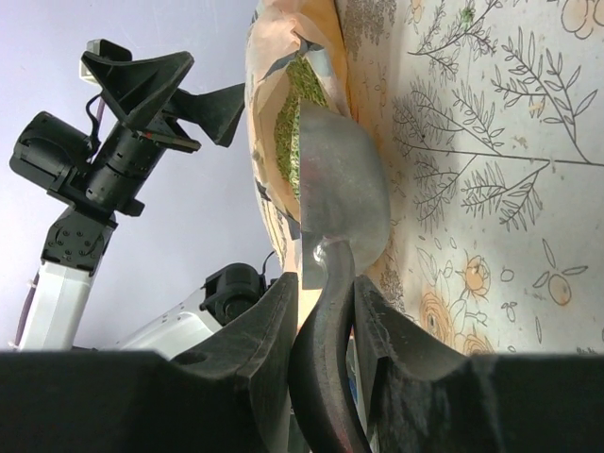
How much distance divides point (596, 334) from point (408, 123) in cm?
14.2

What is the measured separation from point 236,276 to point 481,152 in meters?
0.454

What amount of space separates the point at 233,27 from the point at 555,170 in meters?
0.746

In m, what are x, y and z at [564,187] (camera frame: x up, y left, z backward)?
(0.011, -0.075, -0.111)

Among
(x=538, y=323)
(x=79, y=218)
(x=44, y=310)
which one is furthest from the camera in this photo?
(x=44, y=310)

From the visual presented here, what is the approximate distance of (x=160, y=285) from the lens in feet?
2.866

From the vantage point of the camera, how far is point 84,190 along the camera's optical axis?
1.525 feet

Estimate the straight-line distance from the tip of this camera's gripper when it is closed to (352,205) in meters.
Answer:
0.034

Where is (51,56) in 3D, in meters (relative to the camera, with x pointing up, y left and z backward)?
(0.293, 0.429, -0.726)

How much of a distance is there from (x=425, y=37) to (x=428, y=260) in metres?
0.108

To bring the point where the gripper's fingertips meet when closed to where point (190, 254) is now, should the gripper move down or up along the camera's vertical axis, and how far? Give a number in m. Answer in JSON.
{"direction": "down", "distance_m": 0.038}

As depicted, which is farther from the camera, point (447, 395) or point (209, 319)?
point (209, 319)

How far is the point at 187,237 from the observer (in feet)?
2.794

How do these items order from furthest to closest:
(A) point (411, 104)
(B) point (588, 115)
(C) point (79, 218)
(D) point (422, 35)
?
(C) point (79, 218), (A) point (411, 104), (D) point (422, 35), (B) point (588, 115)

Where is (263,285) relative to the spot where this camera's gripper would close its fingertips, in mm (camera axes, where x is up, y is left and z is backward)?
(-65, 63, -443)

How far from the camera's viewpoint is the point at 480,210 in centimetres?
15.6

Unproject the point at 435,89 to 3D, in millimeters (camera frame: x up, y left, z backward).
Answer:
(62, -61, -182)

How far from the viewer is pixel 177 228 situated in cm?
84.3

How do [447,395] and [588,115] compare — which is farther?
[588,115]

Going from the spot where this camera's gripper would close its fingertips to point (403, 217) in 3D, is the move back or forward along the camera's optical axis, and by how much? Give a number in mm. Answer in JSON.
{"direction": "forward", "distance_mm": 90}

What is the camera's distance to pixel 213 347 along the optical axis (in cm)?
8.1

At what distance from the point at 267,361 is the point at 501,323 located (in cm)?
11.1

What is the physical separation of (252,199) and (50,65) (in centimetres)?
41.8

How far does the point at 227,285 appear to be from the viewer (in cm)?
54.9

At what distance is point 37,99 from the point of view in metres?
0.743

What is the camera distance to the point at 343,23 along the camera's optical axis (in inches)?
12.76

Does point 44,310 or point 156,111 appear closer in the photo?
point 156,111
